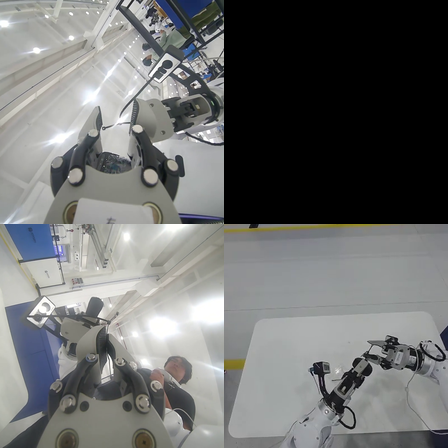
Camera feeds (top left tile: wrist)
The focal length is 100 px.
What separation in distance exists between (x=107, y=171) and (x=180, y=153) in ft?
1.076

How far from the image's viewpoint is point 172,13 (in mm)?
1120

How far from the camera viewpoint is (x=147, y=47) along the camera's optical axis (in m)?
2.843

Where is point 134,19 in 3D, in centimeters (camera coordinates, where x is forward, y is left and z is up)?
(94.0, -23.1, 93.9)

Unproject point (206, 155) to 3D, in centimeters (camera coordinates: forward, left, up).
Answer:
(31.8, -31.0, -14.5)

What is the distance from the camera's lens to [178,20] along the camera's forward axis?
3.803 feet

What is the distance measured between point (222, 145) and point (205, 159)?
79 mm

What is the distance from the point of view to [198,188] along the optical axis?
10.60 inches

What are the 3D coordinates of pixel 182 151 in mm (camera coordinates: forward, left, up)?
(354, -252, -140)

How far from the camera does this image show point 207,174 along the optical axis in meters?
0.282

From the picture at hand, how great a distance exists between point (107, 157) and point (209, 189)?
1.342 feet

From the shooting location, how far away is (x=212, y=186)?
259 mm

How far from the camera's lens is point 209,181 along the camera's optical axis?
10.56 inches

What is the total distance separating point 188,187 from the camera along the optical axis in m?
0.280

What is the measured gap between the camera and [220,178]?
0.856 feet

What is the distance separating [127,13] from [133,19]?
9.1 cm
